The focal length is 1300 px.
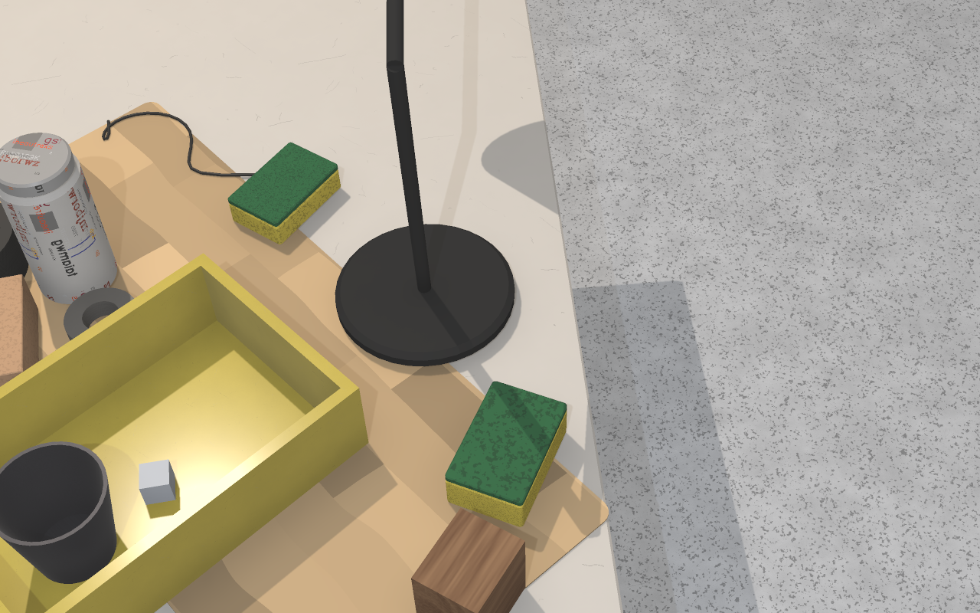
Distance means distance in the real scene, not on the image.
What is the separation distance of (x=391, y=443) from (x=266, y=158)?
1.198 ft

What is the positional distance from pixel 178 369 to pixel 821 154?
1.433 metres

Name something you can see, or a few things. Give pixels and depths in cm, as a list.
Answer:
- block [157, 482]: 100.4 cm
- jar [54, 217]: 107.0 cm

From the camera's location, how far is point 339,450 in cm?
102.7

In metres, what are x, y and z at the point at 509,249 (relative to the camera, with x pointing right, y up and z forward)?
(0.018, 0.052, 1.188)

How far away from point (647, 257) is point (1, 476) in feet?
4.292

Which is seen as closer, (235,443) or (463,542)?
(463,542)

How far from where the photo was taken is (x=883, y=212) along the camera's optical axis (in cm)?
213.5

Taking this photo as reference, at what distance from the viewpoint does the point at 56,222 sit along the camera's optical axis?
1.074 m

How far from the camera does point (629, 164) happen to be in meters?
2.223

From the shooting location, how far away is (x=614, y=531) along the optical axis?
1768mm

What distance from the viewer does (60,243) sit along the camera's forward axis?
42.98 inches

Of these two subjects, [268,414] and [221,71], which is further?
[221,71]

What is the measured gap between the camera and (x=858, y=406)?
188.9 cm

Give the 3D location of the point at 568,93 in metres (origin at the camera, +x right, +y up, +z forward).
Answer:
(0.142, 0.385, 2.345)

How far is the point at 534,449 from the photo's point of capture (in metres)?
1.000

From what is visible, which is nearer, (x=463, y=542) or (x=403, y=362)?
(x=463, y=542)

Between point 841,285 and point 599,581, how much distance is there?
1190mm
